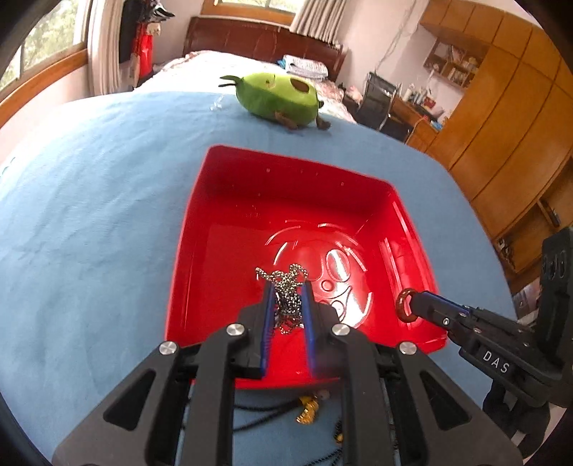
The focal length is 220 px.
In this image, is the surface at x=388, y=118 over 100 cm away from the camera? -> yes
In this picture, how far from the camera is the surface at x=111, y=338 in centimeters? -> 13.7
If you stretched a string from the surface at x=111, y=338 straight to the surface at x=225, y=222, how long would it be in centimeters? -> 18.2
What depth does the camera see the surface at x=296, y=61 at in centimeters? -> 168.4
distance from camera to the surface at x=225, y=222 in centimeters? -> 25.2
From the viewpoint of this shot, is the surface at x=376, y=122 under 500 cm away? -> yes
The surface at x=124, y=278 closer than 7 cm to the lens? -> no
Depth reading at the surface at x=201, y=280 in centimeters? -> 20.2
